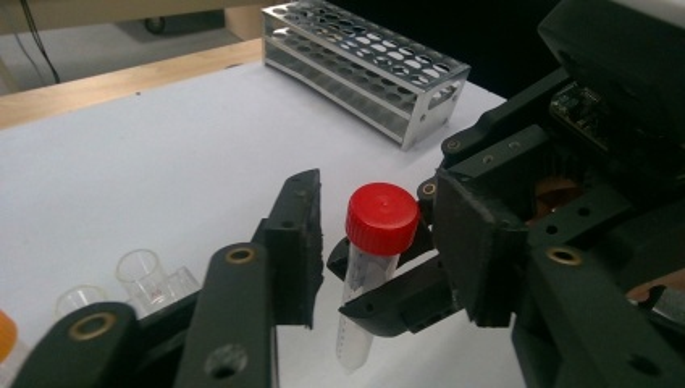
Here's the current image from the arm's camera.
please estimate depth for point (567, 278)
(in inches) approx. 2.4 in
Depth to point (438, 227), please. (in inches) approx. 3.9 in
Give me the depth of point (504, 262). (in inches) approx. 2.9 in
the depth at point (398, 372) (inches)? approx. 8.6 in
